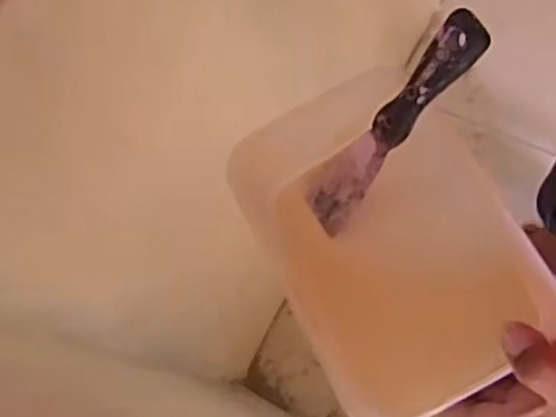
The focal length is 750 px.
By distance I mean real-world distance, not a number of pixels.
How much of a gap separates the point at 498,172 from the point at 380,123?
1065 mm

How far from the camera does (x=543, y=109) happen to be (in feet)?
4.768

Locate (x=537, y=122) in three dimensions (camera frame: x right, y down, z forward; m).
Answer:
(0.525, -0.173, 1.453)

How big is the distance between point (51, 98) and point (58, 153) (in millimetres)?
61

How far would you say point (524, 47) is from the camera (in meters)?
1.488

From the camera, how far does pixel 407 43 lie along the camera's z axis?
1564 millimetres

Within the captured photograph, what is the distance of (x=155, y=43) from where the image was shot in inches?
30.27

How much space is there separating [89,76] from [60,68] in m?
0.034

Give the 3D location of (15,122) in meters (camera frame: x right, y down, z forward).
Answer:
(-0.223, -0.077, 0.687)

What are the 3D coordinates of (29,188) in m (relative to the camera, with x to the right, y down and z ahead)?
(-0.222, -0.021, 0.732)

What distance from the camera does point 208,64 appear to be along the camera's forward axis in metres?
0.843

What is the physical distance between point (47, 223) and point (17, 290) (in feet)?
0.226

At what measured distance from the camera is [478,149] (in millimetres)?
1463

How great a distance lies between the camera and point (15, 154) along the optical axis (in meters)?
0.701

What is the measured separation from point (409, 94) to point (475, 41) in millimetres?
53

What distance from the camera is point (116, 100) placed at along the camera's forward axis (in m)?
0.777

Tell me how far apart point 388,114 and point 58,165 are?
1.341 ft

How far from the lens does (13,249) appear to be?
2.438 feet
